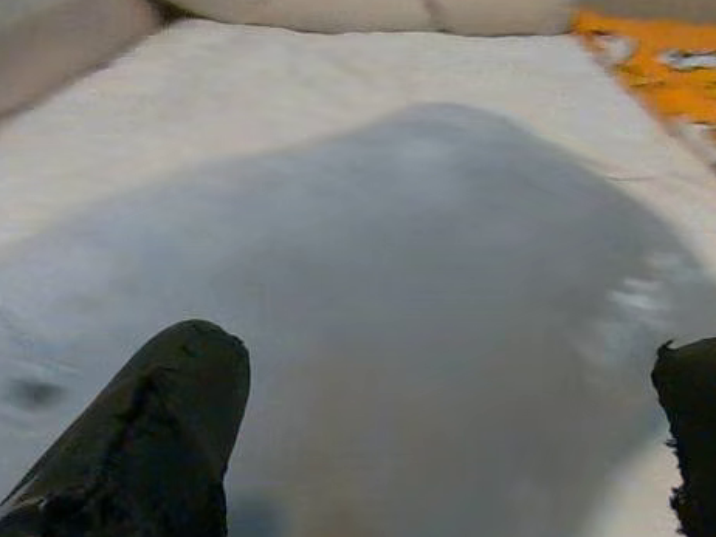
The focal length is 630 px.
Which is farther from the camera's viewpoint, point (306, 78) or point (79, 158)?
point (306, 78)

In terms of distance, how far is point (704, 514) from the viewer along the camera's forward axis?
0.083m

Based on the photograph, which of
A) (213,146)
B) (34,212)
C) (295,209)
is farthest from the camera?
(213,146)

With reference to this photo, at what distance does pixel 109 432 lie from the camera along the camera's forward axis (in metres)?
0.068

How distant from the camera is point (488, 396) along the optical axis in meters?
0.190

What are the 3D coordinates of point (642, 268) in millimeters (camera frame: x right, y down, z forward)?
(125, 0, 268)

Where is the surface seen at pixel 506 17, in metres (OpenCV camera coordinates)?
(0.228, -0.383, 0.969)

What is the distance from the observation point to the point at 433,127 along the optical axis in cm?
28.3

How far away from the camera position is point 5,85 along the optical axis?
2.229 feet

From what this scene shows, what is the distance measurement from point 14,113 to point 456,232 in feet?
2.007

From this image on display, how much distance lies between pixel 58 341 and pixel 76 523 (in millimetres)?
131

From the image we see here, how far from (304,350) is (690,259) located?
0.220 meters

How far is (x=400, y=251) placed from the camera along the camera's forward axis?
21.5 cm

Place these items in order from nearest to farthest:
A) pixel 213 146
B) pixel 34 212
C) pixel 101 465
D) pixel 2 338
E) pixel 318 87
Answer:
pixel 101 465 < pixel 2 338 < pixel 34 212 < pixel 213 146 < pixel 318 87

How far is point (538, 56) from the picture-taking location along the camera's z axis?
2.905ft

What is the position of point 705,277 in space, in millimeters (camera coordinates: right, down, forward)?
(177, 5, 306)

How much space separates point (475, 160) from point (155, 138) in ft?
1.475

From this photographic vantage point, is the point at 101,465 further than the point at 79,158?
No

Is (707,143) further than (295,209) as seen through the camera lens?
Yes

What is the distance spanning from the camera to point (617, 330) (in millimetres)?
237

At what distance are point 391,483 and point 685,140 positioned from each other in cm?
63.0

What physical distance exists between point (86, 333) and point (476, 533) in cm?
12.3

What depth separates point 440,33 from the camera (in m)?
0.965
